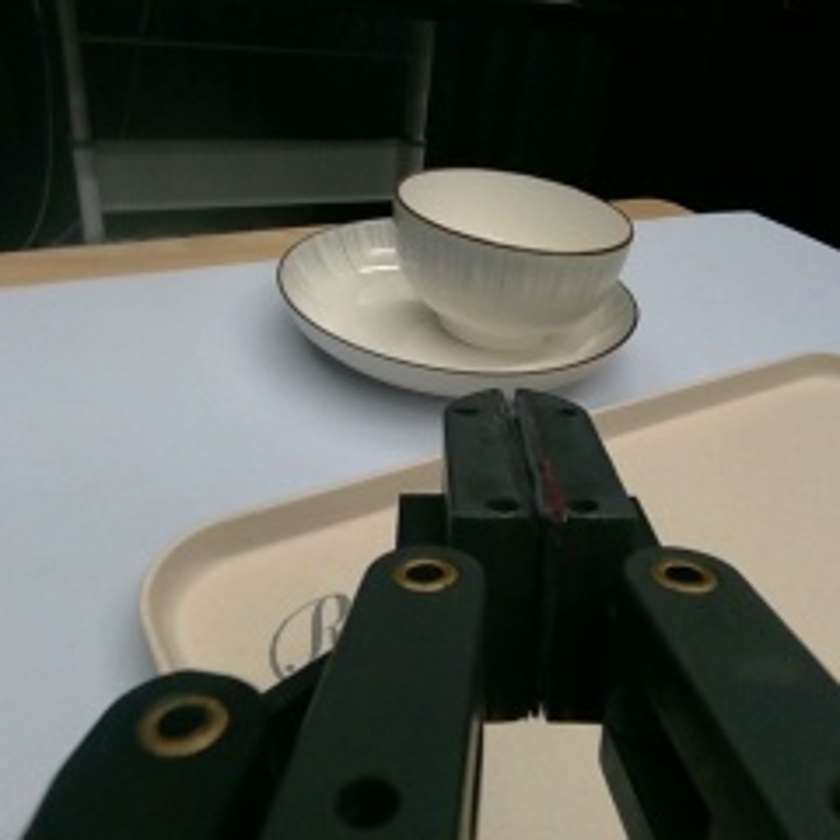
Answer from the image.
- the bowl breadth: 10.0 cm.
- the saucer seen at [365, 320]–the bowl seen at [477, 257] distance: 9.1 cm.
- the saucer distance from lens: 39.2 cm.
- depth reading for the bowl: 32.0 cm.
